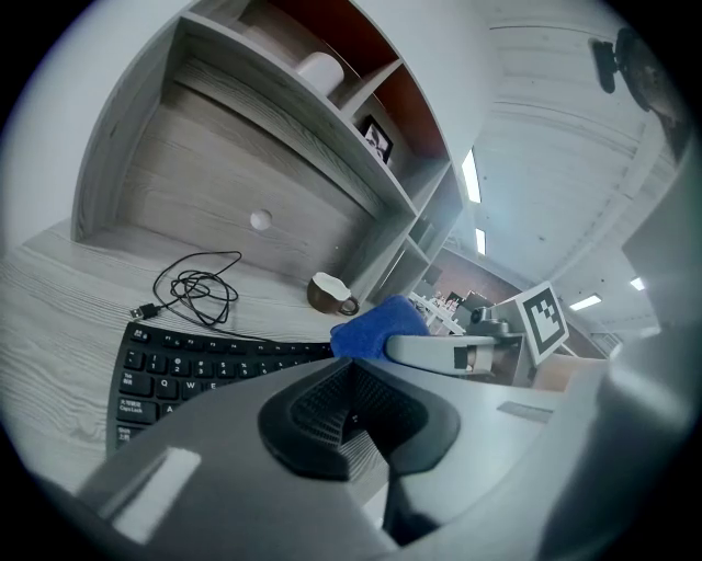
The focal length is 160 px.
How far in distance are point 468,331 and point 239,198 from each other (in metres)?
0.463

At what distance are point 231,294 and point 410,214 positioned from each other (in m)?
0.470

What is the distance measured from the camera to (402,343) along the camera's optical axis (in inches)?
5.69

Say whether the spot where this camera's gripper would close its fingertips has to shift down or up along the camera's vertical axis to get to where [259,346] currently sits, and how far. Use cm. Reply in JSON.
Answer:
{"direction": "down", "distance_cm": 2.1}

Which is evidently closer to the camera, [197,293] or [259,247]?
[197,293]

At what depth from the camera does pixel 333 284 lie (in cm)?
40.5

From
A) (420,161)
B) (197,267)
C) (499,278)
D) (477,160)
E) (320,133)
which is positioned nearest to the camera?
(197,267)

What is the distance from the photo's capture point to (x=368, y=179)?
38.4 cm

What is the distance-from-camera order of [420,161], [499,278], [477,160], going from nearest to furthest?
[420,161] → [477,160] → [499,278]

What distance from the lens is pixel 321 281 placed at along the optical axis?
38.0 cm

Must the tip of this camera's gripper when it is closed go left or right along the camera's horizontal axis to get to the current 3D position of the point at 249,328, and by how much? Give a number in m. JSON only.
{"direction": "left", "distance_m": 0.150}

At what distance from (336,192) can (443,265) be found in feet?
17.884

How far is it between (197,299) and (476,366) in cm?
33.2

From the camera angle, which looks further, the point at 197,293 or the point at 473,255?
the point at 473,255

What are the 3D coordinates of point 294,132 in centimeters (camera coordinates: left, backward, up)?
(11.5, -26.3, 29.9)

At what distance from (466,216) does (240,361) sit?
443.0 cm

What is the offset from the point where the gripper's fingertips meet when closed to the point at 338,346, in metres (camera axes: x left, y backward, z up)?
(0.020, -0.043, -0.014)

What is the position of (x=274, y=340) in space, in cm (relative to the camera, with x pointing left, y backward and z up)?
(10.9, -21.6, -8.9)

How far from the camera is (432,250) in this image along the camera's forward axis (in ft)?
2.073

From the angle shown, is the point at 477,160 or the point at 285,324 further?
the point at 477,160

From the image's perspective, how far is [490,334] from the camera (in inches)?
5.11

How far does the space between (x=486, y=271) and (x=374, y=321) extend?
5.537m

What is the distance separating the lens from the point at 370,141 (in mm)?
350

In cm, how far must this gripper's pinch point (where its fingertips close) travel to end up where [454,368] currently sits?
8.4

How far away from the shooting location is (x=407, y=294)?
0.661m

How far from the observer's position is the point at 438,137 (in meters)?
0.335

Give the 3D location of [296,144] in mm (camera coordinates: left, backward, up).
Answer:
(113, -281, 281)
